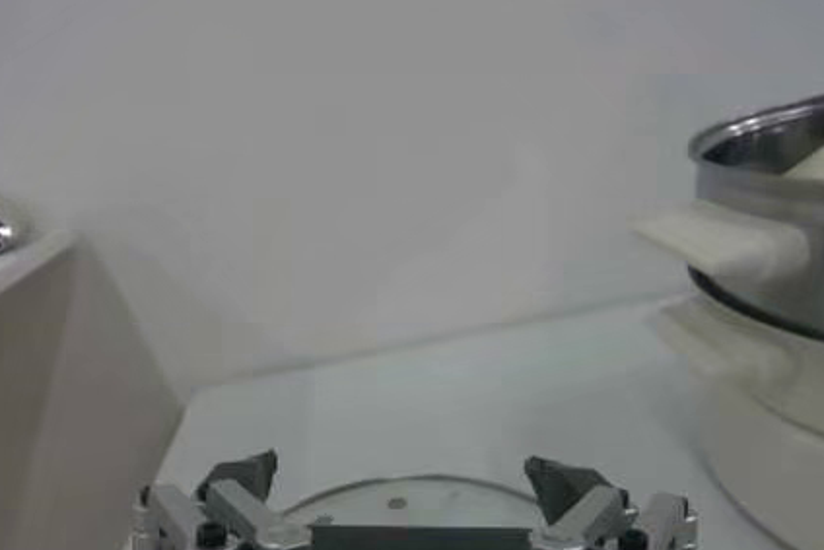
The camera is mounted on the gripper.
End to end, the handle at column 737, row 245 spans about eighty-one millimetres.
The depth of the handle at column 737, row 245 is two hundred ninety-four millimetres.
